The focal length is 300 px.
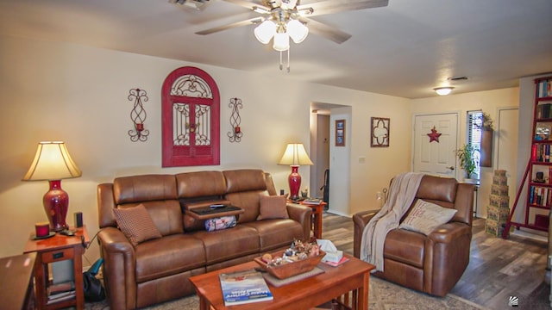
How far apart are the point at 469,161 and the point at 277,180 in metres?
3.66

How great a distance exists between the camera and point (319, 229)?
408cm

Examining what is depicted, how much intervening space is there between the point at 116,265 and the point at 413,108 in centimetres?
625

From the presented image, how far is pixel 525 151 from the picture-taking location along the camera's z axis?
441cm

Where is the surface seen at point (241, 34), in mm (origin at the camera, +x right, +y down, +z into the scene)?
(-312, -1082, 2691)

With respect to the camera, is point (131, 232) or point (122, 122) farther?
point (122, 122)

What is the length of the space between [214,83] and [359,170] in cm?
322

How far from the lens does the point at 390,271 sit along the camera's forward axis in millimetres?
2988

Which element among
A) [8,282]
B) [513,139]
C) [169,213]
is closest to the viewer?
[8,282]

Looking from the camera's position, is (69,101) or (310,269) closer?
(310,269)

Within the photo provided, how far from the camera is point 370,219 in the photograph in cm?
324

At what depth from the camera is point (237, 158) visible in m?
4.14

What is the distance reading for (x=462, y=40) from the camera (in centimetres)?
283

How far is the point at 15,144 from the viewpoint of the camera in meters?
2.78

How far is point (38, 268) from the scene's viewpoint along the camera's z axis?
7.51 ft

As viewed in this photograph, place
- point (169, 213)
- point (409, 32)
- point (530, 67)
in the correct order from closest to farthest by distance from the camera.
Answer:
point (409, 32) < point (169, 213) < point (530, 67)

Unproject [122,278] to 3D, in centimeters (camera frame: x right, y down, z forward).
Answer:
(-121, 97, 236)

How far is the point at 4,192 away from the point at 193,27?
2.30 meters

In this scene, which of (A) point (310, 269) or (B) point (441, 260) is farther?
(B) point (441, 260)

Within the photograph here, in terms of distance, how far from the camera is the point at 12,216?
2.79m

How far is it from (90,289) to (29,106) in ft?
5.85

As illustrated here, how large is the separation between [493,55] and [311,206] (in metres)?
2.70

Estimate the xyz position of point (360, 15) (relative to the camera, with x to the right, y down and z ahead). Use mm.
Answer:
(624, -1040, 2238)
